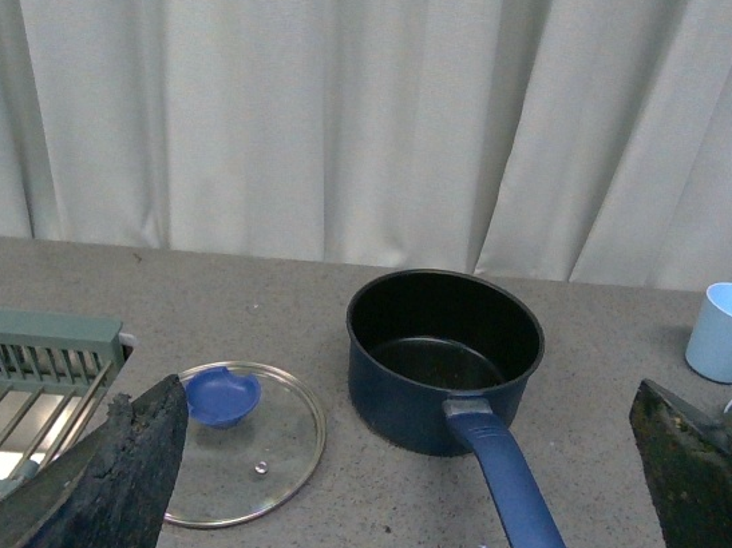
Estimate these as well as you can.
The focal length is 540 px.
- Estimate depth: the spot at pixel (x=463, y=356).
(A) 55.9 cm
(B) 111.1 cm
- (A) 55.9 cm
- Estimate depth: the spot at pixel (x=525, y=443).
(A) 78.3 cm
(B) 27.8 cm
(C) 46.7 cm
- (C) 46.7 cm
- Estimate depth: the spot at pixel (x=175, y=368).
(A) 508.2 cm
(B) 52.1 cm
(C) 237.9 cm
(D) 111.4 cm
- (B) 52.1 cm
